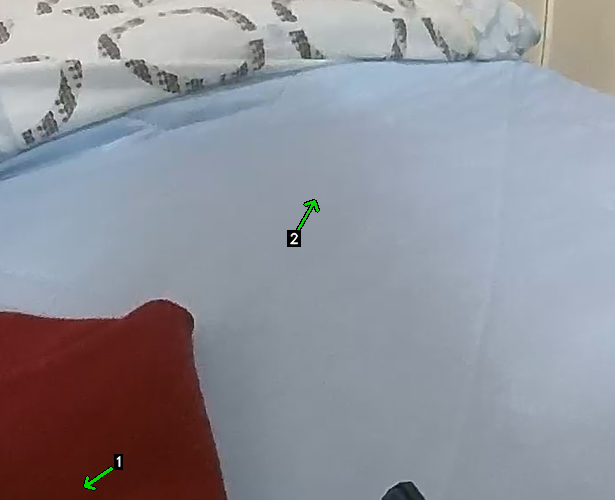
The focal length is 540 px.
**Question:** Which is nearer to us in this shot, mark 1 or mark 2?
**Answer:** mark 1

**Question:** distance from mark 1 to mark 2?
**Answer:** 10.7 inches

